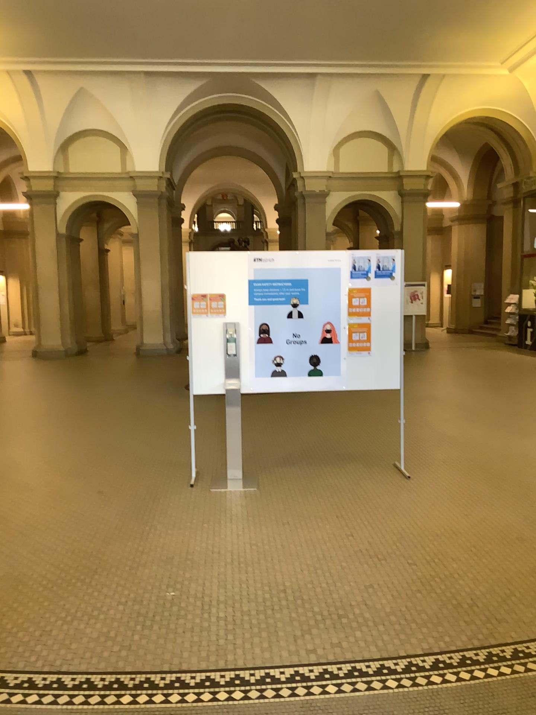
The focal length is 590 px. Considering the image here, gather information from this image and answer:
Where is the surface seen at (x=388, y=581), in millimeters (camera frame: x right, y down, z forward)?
(656, 1252, 3201)

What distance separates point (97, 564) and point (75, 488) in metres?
1.29

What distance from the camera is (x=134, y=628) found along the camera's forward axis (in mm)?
2775

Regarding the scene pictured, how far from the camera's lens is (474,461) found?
498 cm

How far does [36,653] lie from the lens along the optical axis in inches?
102

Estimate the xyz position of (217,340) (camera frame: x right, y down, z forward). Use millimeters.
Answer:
(-412, -75, 4961)

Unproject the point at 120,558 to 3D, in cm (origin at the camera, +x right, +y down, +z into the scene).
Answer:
(-87, 124, 352)

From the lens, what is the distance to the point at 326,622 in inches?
110

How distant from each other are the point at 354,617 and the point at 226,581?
2.44 ft

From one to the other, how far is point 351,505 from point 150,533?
144cm

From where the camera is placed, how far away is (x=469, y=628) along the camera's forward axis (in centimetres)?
274

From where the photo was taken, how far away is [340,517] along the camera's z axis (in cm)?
411

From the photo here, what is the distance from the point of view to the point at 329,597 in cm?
303

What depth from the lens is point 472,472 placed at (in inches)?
188

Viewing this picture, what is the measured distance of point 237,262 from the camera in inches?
195

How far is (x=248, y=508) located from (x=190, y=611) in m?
1.41
